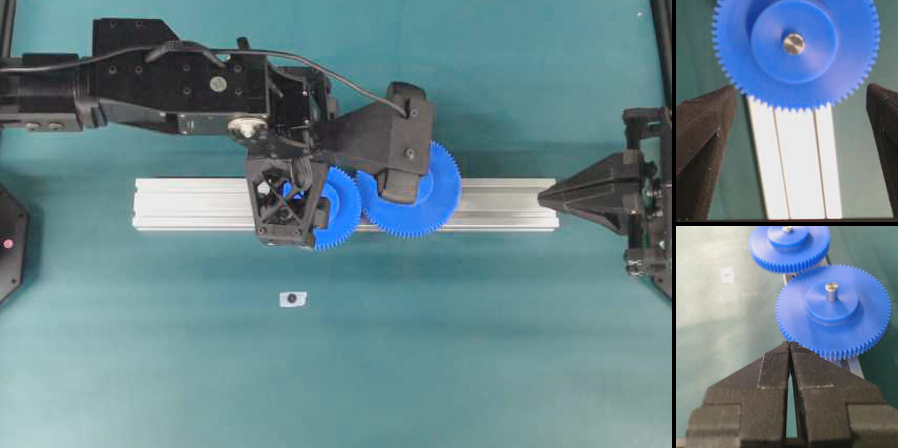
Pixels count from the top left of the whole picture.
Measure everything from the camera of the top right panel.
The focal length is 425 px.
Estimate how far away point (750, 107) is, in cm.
34.5
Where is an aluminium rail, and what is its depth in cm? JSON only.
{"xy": [798, 171], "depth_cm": 36.6}
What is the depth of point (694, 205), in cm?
12.9
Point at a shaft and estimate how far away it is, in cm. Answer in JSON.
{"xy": [793, 44], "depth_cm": 21.1}
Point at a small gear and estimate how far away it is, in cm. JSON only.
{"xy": [796, 30], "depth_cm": 21.2}
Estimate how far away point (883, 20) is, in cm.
33.2
